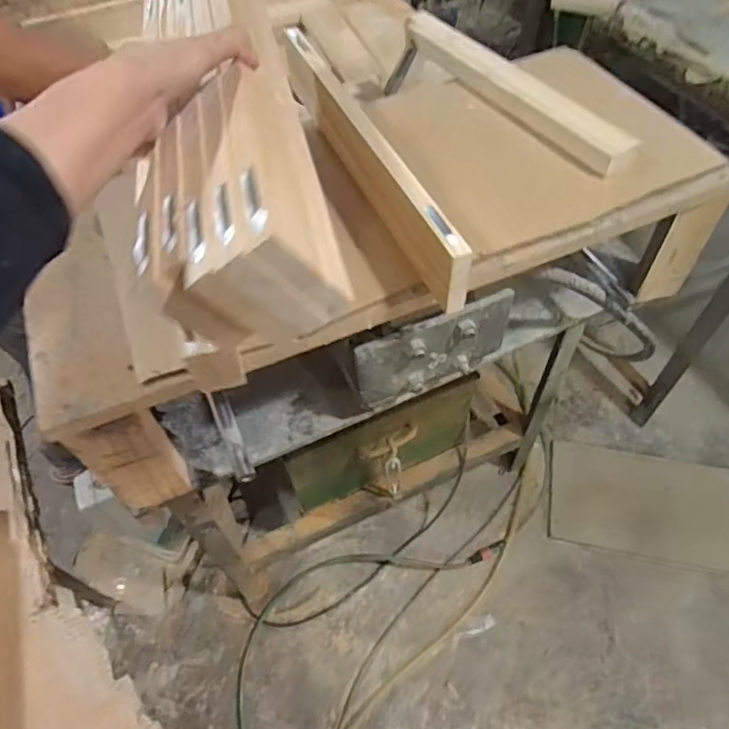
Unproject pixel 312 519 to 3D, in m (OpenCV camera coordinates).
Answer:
(-0.120, 0.360, 1.299)

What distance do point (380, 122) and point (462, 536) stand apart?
1076 millimetres

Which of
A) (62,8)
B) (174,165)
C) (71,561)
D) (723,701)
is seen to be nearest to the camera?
(174,165)

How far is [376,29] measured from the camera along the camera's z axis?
1.246 metres

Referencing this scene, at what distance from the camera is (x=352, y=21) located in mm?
1246

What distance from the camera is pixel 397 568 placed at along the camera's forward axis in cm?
141.6

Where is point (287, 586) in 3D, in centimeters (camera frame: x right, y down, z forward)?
(-19.6, 56.6, 142.1)

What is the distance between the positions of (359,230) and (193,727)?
120.8cm

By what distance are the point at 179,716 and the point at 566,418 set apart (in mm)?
1265

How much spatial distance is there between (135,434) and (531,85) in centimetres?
65.4

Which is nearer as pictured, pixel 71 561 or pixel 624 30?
pixel 624 30

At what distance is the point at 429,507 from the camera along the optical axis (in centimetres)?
152.5

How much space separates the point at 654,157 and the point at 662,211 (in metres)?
0.069

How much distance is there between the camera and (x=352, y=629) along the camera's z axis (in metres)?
1.350

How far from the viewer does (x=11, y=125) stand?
0.931ft

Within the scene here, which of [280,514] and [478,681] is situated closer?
[478,681]

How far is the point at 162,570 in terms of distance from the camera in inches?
56.03

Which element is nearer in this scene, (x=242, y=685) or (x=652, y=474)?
(x=242, y=685)

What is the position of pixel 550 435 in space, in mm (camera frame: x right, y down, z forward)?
(544, 208, 1627)

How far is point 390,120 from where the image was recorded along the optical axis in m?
0.779

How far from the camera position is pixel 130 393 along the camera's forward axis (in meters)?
0.512

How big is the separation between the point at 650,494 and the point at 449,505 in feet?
1.740

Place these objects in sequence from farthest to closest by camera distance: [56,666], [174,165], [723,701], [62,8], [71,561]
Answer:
[71,561], [723,701], [62,8], [56,666], [174,165]
